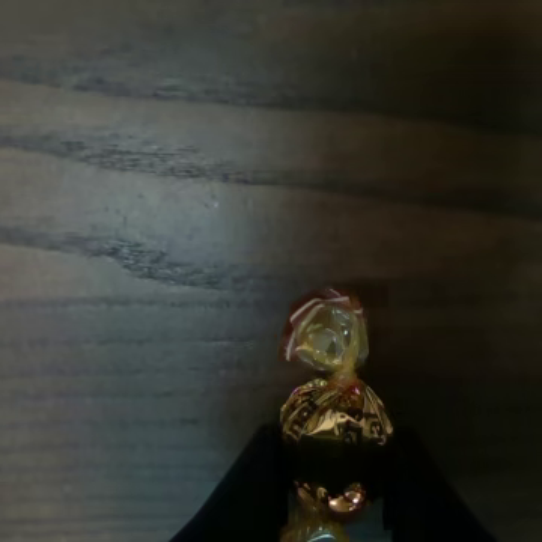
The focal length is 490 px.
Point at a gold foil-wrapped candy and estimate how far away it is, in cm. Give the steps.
Position in the image: (337, 428)
Edge pixels: (304, 299), (357, 514)
Apparent span = √((357 - 304)² + (514 - 299)²) = 221 px
Real span ≈ 4.0 cm
Depth = focal length × real span / apparent span = 490 × 4.0 / 221 = 8.9 cm
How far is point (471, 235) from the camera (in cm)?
9.2
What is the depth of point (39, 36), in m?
0.086
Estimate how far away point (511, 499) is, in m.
0.102
